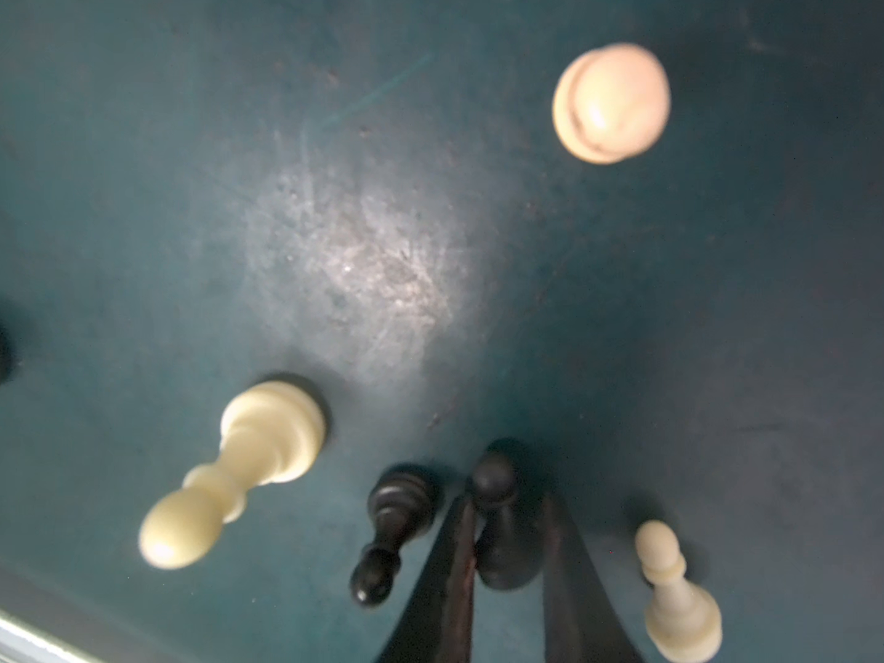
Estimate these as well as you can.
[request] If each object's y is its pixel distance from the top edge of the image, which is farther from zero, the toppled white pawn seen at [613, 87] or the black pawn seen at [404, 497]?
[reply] the black pawn
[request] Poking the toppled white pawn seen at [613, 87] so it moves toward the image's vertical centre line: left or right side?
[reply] right
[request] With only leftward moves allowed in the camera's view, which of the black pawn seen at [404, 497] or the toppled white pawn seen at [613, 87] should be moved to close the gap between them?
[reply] the toppled white pawn
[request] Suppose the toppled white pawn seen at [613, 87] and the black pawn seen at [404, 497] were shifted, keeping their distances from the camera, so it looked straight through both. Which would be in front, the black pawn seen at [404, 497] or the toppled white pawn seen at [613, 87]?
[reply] the toppled white pawn
